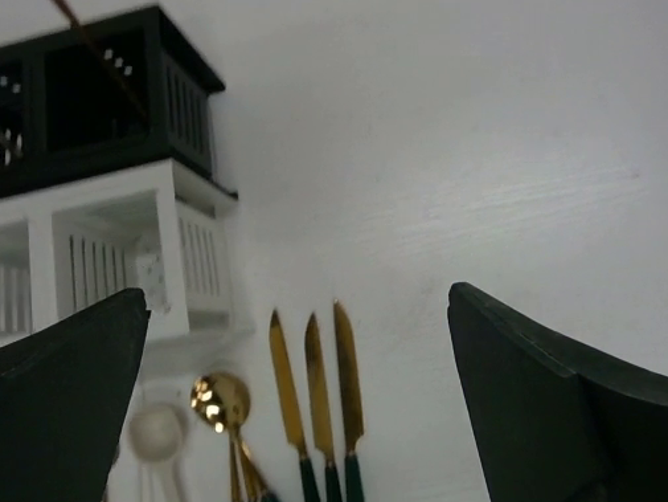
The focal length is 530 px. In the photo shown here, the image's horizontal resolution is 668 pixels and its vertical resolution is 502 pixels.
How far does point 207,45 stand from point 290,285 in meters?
0.23

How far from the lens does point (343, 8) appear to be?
1.484 feet

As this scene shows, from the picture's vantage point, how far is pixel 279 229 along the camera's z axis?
43.6 cm

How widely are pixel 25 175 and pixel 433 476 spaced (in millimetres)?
356

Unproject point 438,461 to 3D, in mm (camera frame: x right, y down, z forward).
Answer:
(77, 156, 397)

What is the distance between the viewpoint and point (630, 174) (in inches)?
15.75

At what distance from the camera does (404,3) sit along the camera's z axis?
0.44m

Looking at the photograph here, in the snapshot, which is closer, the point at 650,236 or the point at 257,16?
the point at 650,236

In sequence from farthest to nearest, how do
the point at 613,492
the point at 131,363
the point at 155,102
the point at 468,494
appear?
1. the point at 468,494
2. the point at 155,102
3. the point at 131,363
4. the point at 613,492

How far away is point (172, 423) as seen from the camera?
0.42 m

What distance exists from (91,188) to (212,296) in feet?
0.37

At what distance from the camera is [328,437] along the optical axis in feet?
1.34

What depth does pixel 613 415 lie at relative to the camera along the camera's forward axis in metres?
0.07

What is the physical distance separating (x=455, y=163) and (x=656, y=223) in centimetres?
15.3

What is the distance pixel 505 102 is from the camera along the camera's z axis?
421mm

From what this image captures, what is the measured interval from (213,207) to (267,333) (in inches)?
4.38

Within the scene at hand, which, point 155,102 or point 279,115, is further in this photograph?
point 279,115

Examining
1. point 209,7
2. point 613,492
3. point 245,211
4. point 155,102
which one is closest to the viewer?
point 613,492

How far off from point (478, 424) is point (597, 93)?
37.1cm

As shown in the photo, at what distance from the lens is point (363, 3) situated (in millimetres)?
450

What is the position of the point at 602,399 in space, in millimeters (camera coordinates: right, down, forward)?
(36, 20, 72)

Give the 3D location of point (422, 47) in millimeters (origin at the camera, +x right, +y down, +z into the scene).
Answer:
(75, -172, 437)
